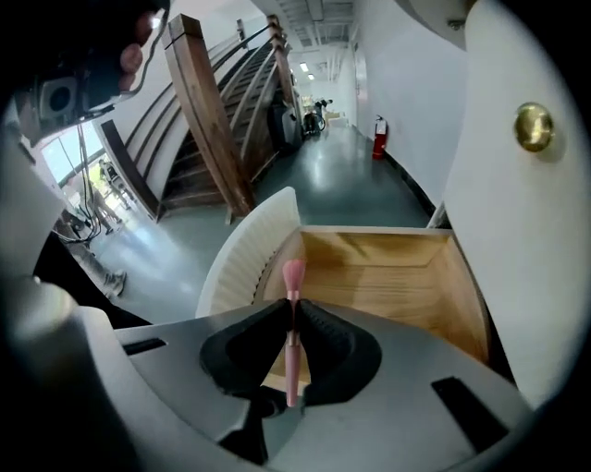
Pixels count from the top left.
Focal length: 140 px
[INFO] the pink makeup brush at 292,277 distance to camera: 111 millimetres
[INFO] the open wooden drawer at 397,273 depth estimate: 247 millimetres
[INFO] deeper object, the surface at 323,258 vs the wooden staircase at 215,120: the wooden staircase at 215,120
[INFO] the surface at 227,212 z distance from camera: 960 millimetres
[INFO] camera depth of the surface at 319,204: 951 millimetres
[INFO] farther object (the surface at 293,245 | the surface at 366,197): the surface at 366,197
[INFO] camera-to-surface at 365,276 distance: 259 millimetres
